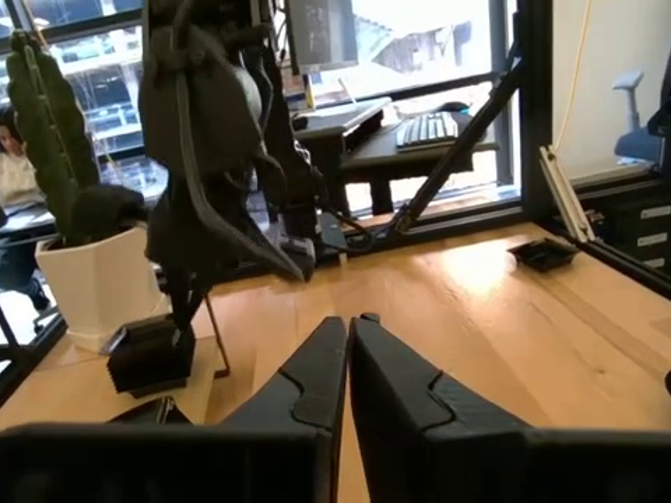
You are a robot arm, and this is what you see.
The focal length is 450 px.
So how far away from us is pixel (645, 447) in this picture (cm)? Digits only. 3.6
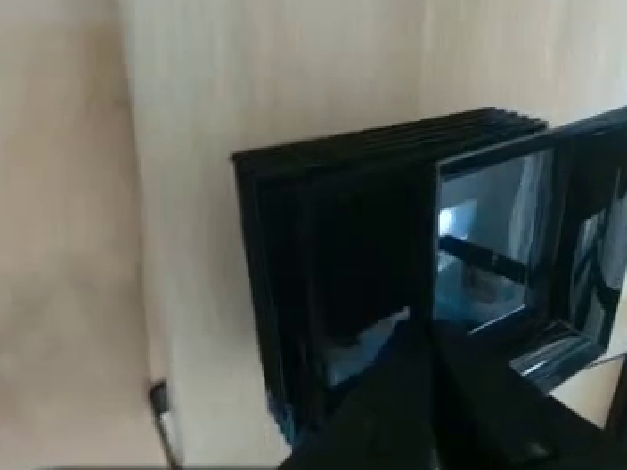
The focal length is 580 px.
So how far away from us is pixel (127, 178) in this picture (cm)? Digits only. 13.1
